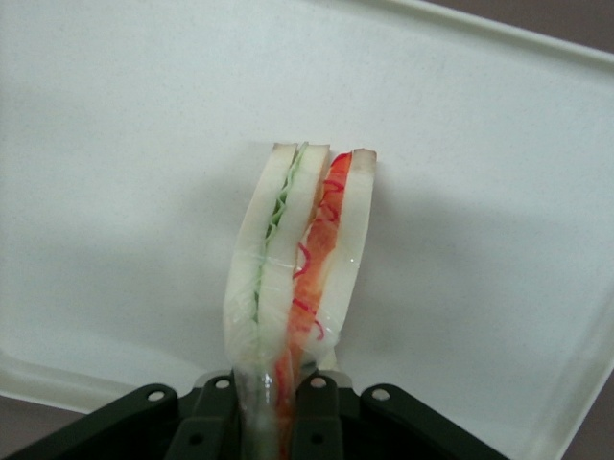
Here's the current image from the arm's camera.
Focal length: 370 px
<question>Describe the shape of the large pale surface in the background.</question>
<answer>It looks flat and rectangular, with raised edges.</answer>
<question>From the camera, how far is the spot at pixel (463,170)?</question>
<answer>19.4 cm.</answer>
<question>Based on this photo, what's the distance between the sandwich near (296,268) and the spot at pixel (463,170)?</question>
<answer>11.5 cm.</answer>
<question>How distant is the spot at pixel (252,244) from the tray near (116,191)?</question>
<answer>11.1 cm.</answer>
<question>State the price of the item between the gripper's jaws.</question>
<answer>The photo doesn't show its price, so I can't tell.</answer>
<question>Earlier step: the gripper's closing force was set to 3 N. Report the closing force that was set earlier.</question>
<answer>3 N</answer>
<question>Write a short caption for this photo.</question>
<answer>Gripper holding a sandwich over a tray</answer>
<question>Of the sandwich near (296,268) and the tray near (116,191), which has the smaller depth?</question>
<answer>The sandwich.</answer>
